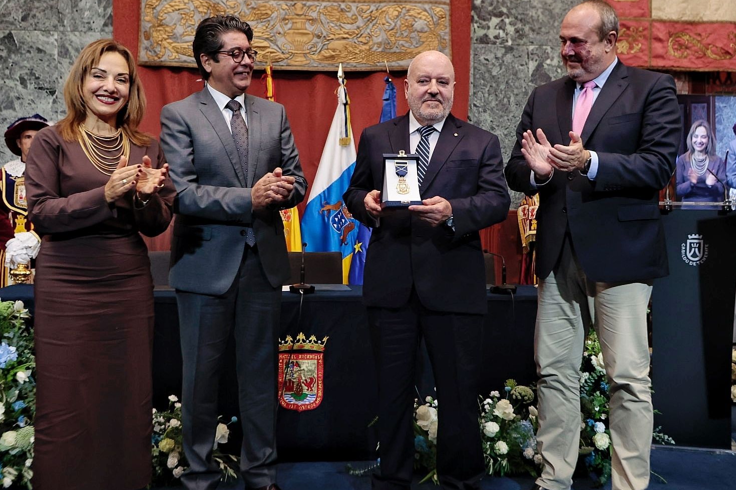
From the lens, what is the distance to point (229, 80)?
2745 mm

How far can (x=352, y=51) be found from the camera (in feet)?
20.0

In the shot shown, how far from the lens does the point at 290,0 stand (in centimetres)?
604

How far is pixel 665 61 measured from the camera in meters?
6.42

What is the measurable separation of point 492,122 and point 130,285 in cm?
465

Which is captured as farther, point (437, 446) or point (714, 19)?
point (714, 19)

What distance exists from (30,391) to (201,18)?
379 cm

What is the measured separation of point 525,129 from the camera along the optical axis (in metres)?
2.92

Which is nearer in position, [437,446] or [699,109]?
[437,446]

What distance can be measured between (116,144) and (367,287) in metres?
1.08

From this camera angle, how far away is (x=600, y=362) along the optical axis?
3468mm

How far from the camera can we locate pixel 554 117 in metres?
2.77

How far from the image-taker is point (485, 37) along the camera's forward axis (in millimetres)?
6415

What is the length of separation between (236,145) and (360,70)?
362cm

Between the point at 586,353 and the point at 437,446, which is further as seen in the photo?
the point at 586,353

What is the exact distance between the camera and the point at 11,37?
590 cm

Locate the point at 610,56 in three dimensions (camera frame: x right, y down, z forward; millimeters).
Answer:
(961, -749, 2689)

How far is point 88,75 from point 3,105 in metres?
4.17

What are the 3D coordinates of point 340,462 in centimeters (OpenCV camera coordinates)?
(-14, 110, 341)

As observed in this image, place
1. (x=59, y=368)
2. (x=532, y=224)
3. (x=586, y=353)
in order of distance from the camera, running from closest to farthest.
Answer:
1. (x=59, y=368)
2. (x=586, y=353)
3. (x=532, y=224)

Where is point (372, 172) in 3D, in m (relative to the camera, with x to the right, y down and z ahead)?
(0.02, -0.30, 2.75)

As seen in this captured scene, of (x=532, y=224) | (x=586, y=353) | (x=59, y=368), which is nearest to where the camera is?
(x=59, y=368)

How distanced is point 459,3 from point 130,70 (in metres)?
4.43
